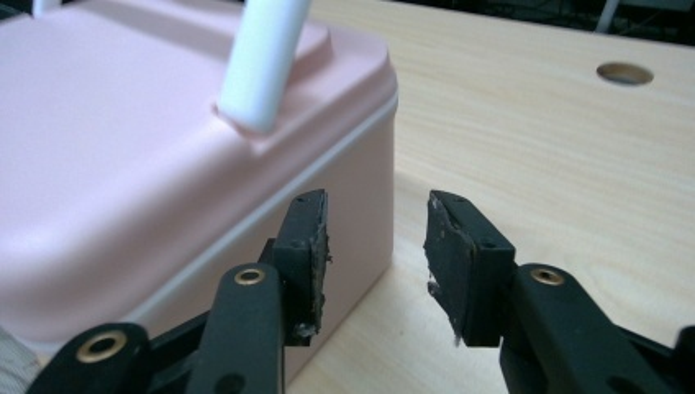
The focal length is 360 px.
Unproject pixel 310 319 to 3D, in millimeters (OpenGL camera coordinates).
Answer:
(-8, -26, -75)

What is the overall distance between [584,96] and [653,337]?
24.3 centimetres

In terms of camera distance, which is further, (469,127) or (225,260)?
(469,127)

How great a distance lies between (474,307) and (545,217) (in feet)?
0.695

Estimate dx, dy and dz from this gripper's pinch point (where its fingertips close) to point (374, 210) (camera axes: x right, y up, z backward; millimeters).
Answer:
(5, -1, -70)

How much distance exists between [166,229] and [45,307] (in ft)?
0.104

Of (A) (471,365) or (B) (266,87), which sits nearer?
(B) (266,87)

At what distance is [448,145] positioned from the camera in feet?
1.047

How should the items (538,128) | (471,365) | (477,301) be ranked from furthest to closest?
(538,128), (471,365), (477,301)

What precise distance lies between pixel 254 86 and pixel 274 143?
1.8 cm

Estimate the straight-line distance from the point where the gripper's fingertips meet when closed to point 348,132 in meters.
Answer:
0.038

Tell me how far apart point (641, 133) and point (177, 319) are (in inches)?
14.64

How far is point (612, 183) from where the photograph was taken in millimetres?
268

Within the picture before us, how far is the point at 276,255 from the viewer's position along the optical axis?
0.073 m

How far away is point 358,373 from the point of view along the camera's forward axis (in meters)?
0.196

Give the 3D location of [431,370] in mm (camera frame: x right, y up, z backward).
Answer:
(46, -94, -193)

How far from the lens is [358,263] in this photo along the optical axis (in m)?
0.194

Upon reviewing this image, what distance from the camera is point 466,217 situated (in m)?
0.085

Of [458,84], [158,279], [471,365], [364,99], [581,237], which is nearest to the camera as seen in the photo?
[158,279]

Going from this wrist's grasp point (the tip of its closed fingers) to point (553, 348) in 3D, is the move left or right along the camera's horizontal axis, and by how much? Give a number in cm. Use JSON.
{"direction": "right", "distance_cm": 2.2}

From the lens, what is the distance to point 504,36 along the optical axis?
44.9 centimetres

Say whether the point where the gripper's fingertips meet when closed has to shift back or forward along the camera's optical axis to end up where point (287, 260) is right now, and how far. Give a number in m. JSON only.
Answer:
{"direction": "back", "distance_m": 0.040}

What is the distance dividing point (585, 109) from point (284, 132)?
1.098 feet

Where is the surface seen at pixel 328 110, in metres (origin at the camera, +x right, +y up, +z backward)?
(-0.006, 0.029, -0.122)

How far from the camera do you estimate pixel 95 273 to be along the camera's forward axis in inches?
3.46

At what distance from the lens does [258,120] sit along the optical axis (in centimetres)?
10.6

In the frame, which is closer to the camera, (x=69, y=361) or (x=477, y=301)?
(x=69, y=361)
